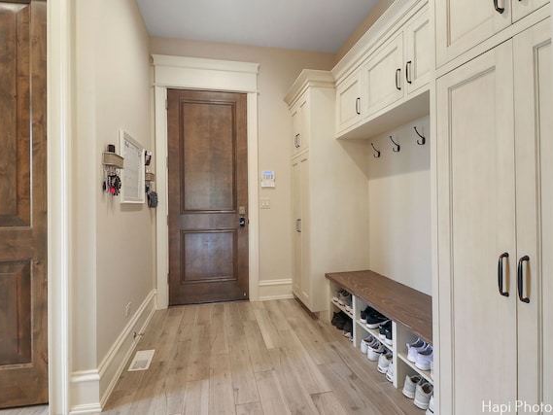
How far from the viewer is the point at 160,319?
2.96m

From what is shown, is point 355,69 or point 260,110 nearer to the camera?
point 355,69

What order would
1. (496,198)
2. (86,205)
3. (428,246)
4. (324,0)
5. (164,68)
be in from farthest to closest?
(164,68) > (324,0) > (428,246) > (86,205) > (496,198)

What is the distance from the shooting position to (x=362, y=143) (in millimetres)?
2879

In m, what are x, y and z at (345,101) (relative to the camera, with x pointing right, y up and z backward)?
(0.62, 0.96, -2.64)

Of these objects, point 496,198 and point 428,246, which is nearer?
point 496,198

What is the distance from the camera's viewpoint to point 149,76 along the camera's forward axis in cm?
324

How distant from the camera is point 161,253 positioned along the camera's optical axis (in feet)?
10.7

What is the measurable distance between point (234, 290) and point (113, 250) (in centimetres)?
171

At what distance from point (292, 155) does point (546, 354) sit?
291 centimetres

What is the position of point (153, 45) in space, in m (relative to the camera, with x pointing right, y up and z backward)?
(-1.36, 1.80, -3.31)

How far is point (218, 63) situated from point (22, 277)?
8.98 feet

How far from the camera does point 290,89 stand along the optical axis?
10.7ft

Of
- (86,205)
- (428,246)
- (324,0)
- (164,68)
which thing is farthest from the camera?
(164,68)

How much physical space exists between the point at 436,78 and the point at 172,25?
2893 mm

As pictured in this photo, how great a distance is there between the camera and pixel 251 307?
3235 millimetres

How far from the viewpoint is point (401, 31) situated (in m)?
1.82

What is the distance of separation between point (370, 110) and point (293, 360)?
1.92 meters

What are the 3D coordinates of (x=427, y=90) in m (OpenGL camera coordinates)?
(0.84, 0.65, -1.61)

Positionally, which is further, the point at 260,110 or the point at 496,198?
the point at 260,110

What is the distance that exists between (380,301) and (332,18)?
2740mm

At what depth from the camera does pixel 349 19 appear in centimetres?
300

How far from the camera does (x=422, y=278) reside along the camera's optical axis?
216cm
